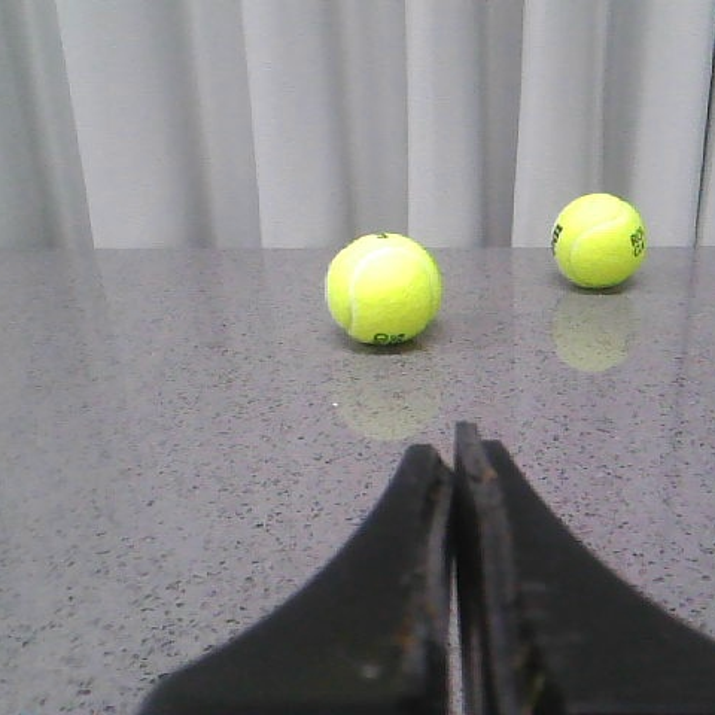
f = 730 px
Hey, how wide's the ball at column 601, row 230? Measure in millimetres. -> About 68 mm
